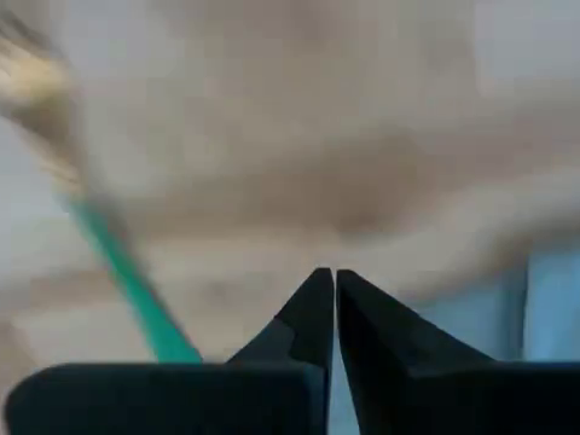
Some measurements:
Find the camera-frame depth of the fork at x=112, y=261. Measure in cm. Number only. 17.1
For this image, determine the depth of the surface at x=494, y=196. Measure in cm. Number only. 16.7
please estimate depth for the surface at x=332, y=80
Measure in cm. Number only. 14.2
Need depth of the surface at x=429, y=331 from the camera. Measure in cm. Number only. 6.8
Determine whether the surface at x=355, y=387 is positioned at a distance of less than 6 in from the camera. yes
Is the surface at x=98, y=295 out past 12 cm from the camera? yes
